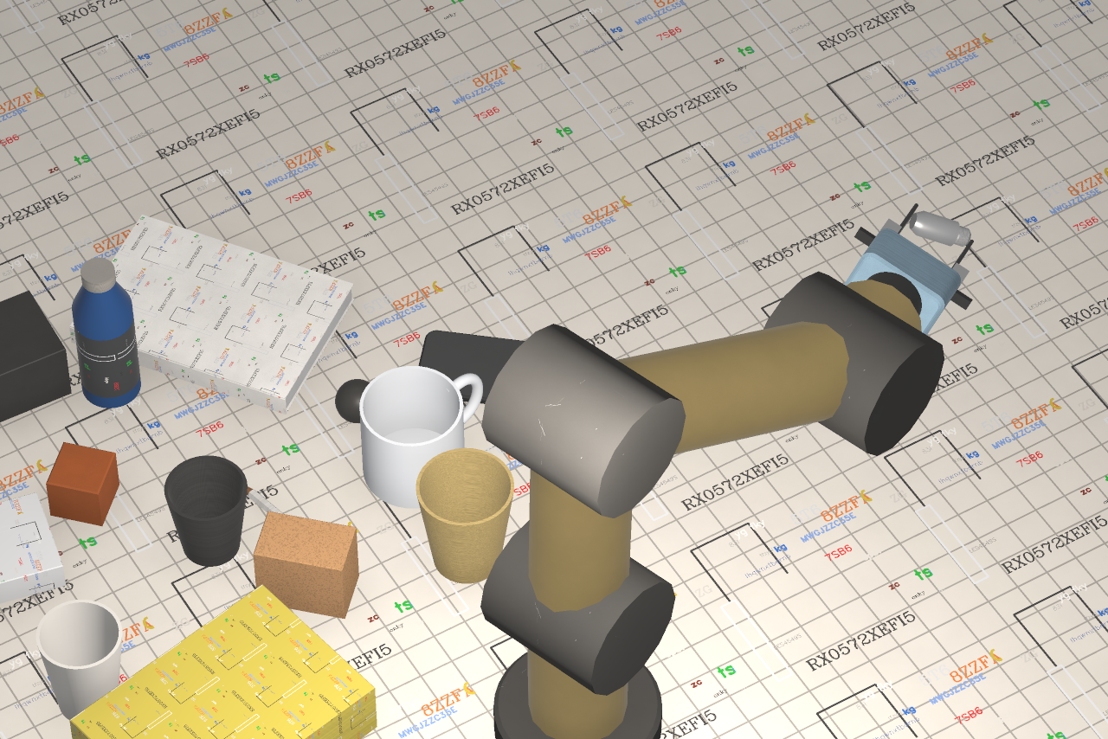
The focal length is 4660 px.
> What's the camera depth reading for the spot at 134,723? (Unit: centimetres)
From where the picture was taken, the spot at 134,723 is about 389 cm away.
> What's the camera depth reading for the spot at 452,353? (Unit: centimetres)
From where the picture was taken, the spot at 452,353 is about 421 cm away.
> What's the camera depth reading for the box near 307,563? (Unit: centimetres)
From where the picture was taken, the box near 307,563 is about 399 cm away.
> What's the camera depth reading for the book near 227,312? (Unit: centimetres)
From where the picture was taken, the book near 227,312 is about 423 cm away.
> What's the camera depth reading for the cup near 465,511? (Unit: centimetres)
From where the picture was taken, the cup near 465,511 is about 408 cm away.
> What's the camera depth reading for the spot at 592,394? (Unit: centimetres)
From where the picture was taken, the spot at 592,394 is about 360 cm away.
